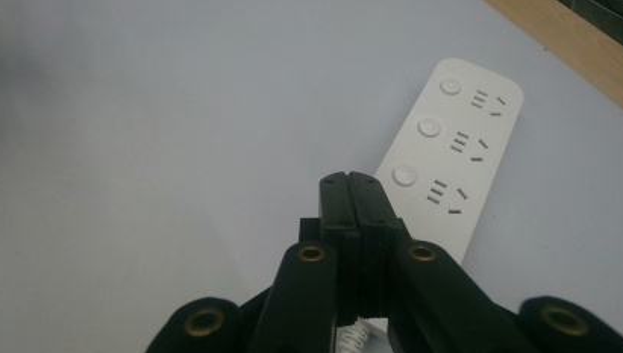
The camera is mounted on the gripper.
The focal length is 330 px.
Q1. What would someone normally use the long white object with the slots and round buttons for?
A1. Plugging in electrical devices

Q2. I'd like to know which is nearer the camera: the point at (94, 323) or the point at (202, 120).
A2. the point at (94, 323)

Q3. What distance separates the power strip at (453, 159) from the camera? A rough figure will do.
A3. about 21 cm

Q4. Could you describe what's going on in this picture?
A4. A black gripper with its jaws closed reaches in from the bottom of the view over a plain, pale grey surface. Just beyond it, a white power strip lies at an angle, partly hidden by the gripper. A tan, wood-coloured edge crosses the top right corner, with something dark beyond it.

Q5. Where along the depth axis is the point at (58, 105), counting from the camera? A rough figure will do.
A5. about 27 cm

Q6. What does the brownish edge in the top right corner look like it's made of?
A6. Wood or wood-look board

